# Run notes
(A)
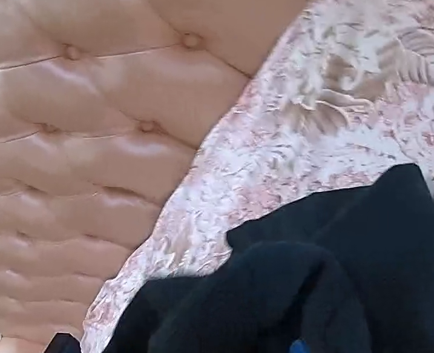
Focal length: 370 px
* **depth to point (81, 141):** 532 millimeters
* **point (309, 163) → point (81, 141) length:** 383 millimeters
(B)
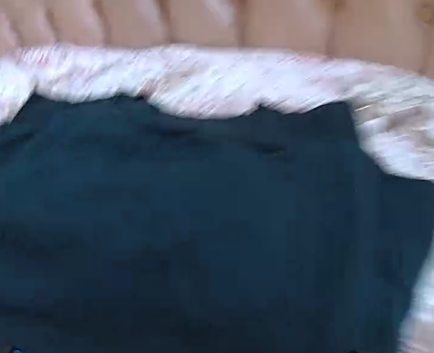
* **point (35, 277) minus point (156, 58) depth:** -306 millimeters
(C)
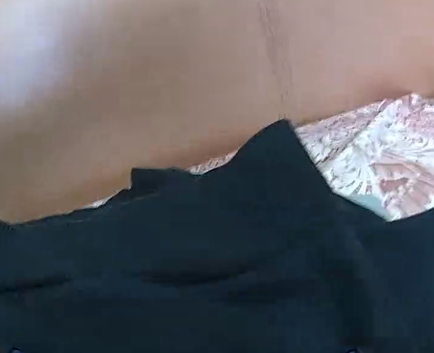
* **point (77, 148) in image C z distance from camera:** 276 millimeters
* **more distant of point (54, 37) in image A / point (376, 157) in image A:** Point (54, 37) in image A
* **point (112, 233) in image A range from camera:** 668 millimeters
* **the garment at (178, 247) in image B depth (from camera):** 201 millimeters
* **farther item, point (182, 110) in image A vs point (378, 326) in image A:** Point (182, 110) in image A
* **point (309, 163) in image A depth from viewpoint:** 259 millimeters
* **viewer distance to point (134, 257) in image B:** 201 millimeters
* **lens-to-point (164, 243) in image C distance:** 164 millimeters
